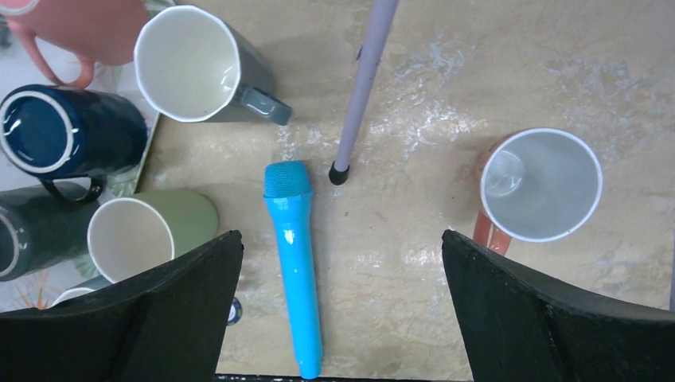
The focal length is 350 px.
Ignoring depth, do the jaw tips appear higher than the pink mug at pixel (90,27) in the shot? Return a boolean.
False.

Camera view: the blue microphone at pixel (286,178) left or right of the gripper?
To center on the blue microphone at pixel (286,178), the arm must translate left.

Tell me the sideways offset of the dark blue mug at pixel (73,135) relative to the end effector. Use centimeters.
To be in line with the dark blue mug at pixel (73,135), the fingertips should slide 22.9cm to the left.

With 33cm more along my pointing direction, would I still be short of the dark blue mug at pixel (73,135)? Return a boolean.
False

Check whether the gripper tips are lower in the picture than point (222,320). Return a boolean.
False.

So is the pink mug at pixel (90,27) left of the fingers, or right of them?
Relative to the gripper, the pink mug at pixel (90,27) is on the left.

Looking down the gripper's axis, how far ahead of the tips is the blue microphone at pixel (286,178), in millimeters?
Along the gripper's pointing direction, the blue microphone at pixel (286,178) lies ahead of the fingertips by 151mm.

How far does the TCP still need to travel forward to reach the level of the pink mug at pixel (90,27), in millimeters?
Measured along the approach axis, the fingertips are short of the pink mug at pixel (90,27) by 232mm.

